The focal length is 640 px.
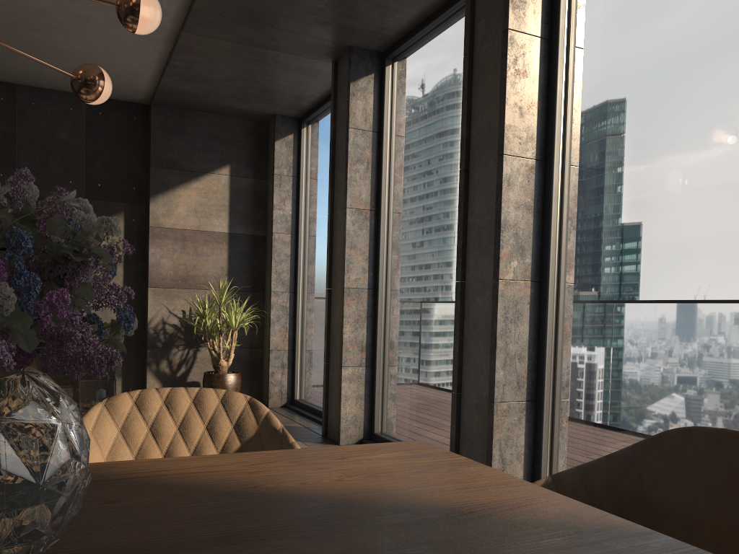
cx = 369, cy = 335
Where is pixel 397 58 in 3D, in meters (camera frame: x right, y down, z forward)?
(0.21, -2.05, 4.72)

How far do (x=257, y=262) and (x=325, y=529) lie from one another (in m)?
6.24

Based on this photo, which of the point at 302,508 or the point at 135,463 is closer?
the point at 302,508

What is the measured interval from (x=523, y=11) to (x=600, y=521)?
2.93 m

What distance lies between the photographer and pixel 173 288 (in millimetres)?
6451

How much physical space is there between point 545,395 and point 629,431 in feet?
1.68

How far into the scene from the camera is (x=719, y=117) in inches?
93.6

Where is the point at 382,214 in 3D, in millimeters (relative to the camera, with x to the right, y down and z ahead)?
(96, -921, 4857)

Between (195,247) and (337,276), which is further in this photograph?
(195,247)

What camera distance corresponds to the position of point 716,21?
2.39 meters

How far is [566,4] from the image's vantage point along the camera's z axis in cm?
312

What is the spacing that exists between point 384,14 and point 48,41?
2.70 metres

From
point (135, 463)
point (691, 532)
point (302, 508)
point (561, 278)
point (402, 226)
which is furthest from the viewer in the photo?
point (402, 226)

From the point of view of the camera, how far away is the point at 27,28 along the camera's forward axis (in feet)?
15.5

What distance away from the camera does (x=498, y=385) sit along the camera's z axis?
123 inches

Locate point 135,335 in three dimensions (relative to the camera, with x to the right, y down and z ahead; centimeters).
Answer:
(-239, 0, 650)

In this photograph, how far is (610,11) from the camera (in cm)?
286

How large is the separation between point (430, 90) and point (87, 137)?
372 cm

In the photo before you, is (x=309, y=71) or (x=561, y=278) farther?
(x=309, y=71)

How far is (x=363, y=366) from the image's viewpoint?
4.93 metres

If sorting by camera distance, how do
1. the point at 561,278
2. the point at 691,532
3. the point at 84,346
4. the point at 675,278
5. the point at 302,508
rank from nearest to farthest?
1. the point at 84,346
2. the point at 302,508
3. the point at 691,532
4. the point at 675,278
5. the point at 561,278

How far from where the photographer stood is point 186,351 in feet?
21.4

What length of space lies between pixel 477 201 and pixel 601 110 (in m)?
0.72
